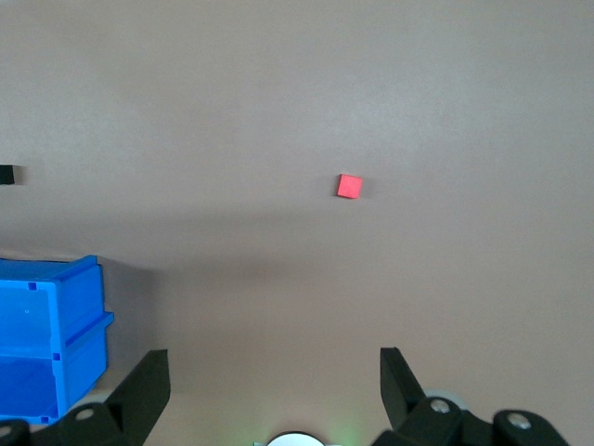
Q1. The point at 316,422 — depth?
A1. Around 73.2 cm.

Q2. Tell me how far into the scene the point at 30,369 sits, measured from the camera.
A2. I'd say 70.3 cm.

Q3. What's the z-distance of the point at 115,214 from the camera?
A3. I'd estimate 67.6 cm.

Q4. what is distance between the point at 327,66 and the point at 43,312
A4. About 72.5 cm apart.

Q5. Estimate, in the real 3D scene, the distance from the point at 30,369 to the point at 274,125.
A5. Just about 67.3 cm.

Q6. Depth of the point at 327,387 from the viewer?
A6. It's roughly 71.6 cm from the lens.

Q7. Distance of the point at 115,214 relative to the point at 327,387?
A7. Around 53.3 cm.

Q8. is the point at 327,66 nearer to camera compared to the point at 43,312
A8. yes

